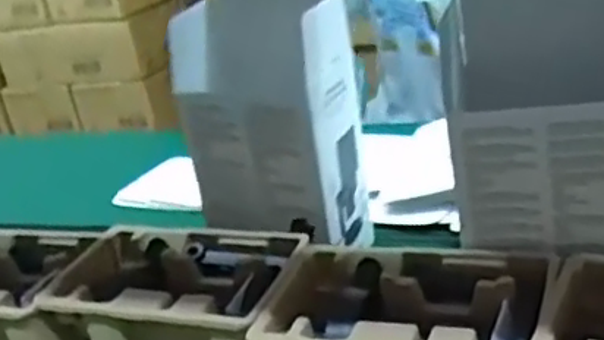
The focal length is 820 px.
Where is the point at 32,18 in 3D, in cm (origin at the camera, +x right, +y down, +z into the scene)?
(-73.7, -41.6, 225.8)

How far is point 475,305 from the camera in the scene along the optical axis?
26.05 inches

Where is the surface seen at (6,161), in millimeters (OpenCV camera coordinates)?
(-785, -21, 2182)

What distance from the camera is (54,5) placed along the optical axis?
2.179 metres

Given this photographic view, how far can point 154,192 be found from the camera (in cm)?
120.4

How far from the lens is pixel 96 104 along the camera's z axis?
234.8 centimetres

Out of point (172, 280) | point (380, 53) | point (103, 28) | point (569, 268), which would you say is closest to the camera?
point (569, 268)

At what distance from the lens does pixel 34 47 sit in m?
2.240

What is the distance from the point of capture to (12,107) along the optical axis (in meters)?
2.388

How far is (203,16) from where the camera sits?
34.29 inches

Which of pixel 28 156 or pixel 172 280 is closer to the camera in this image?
pixel 172 280

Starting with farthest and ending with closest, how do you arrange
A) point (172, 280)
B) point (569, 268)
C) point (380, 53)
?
point (380, 53) > point (172, 280) > point (569, 268)

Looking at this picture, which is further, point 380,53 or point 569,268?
point 380,53

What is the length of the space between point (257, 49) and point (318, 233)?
8.06 inches

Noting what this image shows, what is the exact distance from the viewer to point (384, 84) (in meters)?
1.636

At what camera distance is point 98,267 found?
79.9 cm

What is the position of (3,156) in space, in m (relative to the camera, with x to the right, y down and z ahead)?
(-0.793, -0.037, 2.181)

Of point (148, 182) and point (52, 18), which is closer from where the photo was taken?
point (148, 182)

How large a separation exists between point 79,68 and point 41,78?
0.131 m

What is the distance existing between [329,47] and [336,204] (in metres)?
0.160

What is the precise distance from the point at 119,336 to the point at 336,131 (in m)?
0.290

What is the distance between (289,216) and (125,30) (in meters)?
1.469
